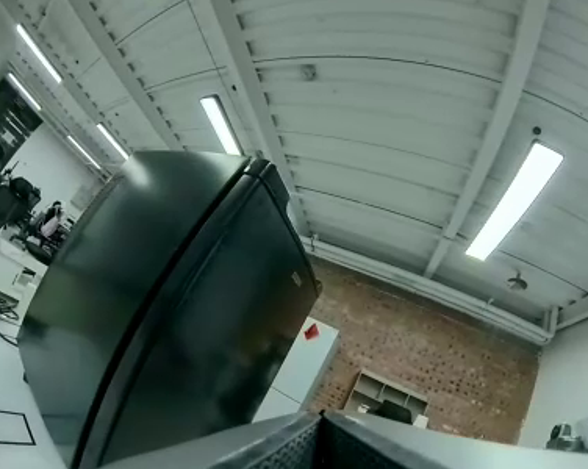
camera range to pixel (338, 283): 124.8 in
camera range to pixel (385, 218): 104.0 in
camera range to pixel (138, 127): 139.6 in
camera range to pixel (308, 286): 21.1 in
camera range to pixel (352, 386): 88.5 in
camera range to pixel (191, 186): 12.6 in
